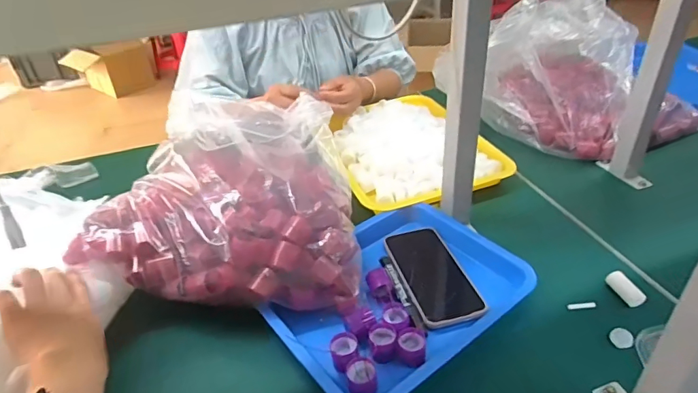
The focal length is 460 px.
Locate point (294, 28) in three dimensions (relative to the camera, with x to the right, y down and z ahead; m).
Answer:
(-0.121, -0.369, 1.016)

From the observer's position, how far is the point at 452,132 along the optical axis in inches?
22.92

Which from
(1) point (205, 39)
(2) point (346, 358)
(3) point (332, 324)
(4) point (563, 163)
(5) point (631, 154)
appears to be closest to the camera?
(2) point (346, 358)

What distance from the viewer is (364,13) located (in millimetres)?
1048

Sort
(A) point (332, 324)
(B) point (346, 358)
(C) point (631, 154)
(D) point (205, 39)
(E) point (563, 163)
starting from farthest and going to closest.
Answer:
(D) point (205, 39), (E) point (563, 163), (C) point (631, 154), (A) point (332, 324), (B) point (346, 358)

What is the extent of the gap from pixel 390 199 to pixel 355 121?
8.66 inches

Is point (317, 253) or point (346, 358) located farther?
point (317, 253)

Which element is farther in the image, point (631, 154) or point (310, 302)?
point (631, 154)

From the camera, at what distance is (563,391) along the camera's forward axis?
60.4 cm

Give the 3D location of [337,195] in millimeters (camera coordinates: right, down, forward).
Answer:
(-15, -1, 621)

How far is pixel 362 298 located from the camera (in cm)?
55.0

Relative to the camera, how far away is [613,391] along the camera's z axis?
444 millimetres

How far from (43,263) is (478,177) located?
58.2 centimetres

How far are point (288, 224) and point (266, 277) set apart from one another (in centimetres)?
6.5

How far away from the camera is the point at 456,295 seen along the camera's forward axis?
719 millimetres

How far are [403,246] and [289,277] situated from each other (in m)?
0.282

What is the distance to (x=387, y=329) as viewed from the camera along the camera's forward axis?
19.26 inches

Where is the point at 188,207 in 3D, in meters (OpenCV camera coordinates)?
(-0.190, 0.013, 0.548)

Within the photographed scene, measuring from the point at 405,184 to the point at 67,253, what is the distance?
0.455 m

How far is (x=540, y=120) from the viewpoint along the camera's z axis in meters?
0.801

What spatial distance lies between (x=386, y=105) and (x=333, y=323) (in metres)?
0.495

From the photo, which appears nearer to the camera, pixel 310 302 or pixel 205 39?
pixel 310 302

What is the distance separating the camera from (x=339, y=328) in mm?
520
